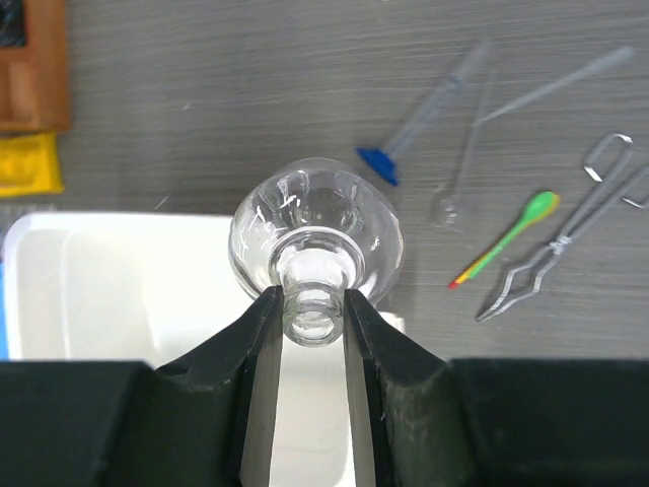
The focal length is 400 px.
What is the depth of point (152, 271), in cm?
52.7
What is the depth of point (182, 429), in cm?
4.7
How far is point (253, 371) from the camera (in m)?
0.076
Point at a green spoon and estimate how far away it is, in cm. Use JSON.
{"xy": [544, 203], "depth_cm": 40.8}
